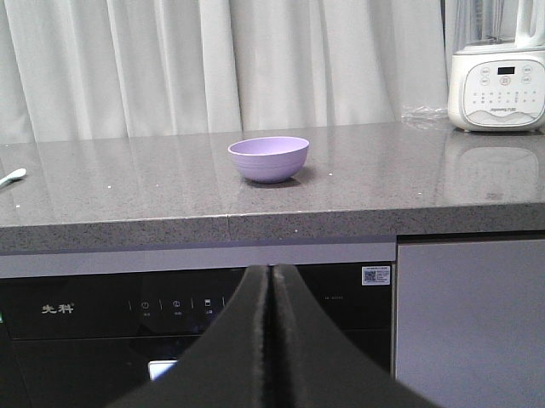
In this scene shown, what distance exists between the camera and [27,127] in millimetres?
1211

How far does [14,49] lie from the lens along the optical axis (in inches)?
45.02

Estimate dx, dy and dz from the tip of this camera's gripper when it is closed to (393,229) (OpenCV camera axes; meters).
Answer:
(0.160, 0.020, 0.431)

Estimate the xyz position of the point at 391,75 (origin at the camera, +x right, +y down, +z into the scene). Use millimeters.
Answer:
(318, -306, 1118)

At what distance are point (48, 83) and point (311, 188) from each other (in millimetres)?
902

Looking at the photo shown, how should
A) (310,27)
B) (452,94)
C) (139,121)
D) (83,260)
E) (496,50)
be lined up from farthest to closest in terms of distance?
(139,121) → (310,27) → (452,94) → (496,50) → (83,260)

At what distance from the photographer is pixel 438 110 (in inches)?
44.01

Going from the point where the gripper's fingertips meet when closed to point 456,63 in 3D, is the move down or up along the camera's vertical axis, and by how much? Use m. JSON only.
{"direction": "up", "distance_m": 0.301}

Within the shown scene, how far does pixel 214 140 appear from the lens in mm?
1061

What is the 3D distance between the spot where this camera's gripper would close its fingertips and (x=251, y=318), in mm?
34

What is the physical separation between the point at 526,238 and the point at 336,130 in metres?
0.58

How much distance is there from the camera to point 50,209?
0.64 meters

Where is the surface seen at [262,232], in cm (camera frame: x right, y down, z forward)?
(-1.1, 5.5, 56.2)

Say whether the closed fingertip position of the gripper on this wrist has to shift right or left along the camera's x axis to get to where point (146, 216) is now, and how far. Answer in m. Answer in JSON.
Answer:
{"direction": "left", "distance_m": 0.169}

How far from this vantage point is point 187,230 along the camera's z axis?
0.57 metres

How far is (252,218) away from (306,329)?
1.561 feet

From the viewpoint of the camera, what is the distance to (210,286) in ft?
2.03

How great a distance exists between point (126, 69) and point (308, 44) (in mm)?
485

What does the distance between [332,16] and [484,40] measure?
36.4 cm

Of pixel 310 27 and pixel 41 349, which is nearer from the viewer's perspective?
pixel 41 349

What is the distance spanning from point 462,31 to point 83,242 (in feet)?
3.15

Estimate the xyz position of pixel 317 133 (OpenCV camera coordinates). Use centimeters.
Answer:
(11.7, -14.7, 106.3)

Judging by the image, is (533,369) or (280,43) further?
(280,43)

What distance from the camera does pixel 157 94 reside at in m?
1.17

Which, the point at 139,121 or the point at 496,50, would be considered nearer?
the point at 496,50

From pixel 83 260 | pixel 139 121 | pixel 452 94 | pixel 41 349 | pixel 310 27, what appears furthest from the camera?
pixel 139 121

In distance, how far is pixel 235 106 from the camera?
3.750ft
